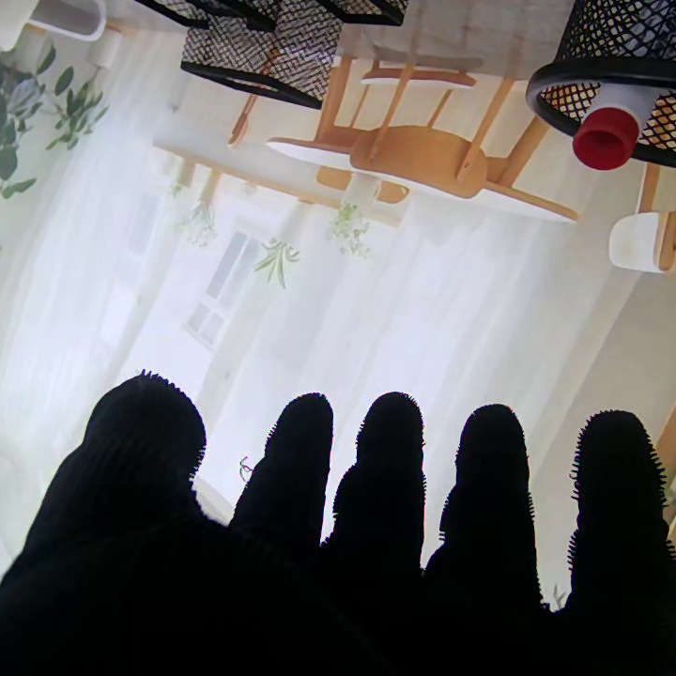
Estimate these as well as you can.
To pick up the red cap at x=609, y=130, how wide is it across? 1.4 centimeters
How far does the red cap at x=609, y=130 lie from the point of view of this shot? 12.4 centimeters
